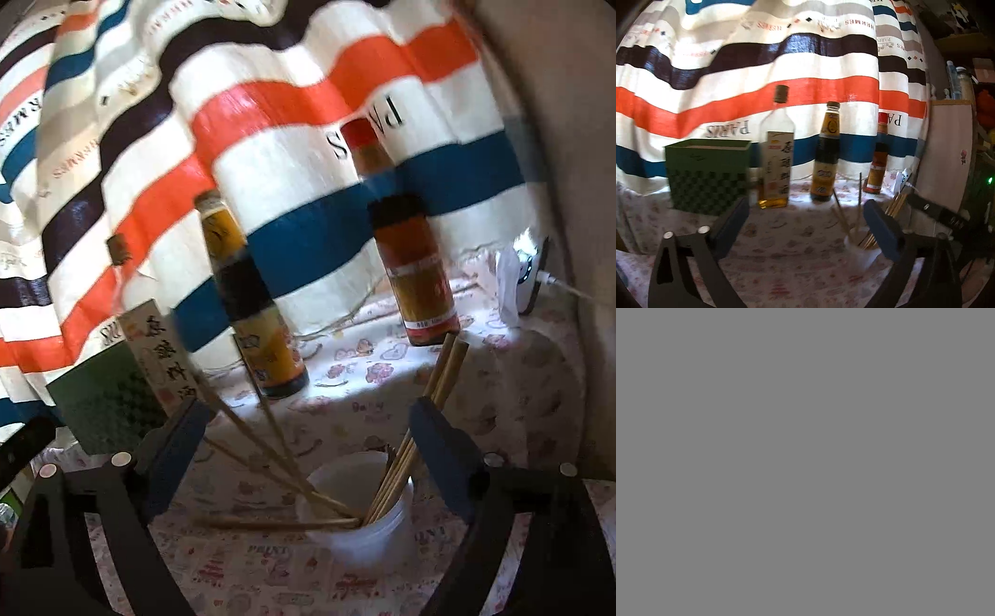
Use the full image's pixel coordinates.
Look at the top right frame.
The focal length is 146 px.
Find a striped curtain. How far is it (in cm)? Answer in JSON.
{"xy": [758, 71], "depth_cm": 29.0}
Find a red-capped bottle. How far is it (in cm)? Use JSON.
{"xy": [877, 165], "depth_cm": 40.2}
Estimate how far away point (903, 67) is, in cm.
32.5
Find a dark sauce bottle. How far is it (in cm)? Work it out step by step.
Pixel: (827, 154)
Endpoints: (815, 150), (839, 153)
Size in pixels = √((839 − 815)² + (153 − 150)²) = 24 px
Physical size ≈ 5.8 cm
Depth = focal length × physical size / size in pixels = 146 × 5.8 / 24 = 35.3 cm
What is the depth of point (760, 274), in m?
0.243
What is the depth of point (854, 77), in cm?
29.1
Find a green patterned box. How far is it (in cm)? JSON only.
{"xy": [708, 175], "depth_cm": 21.1}
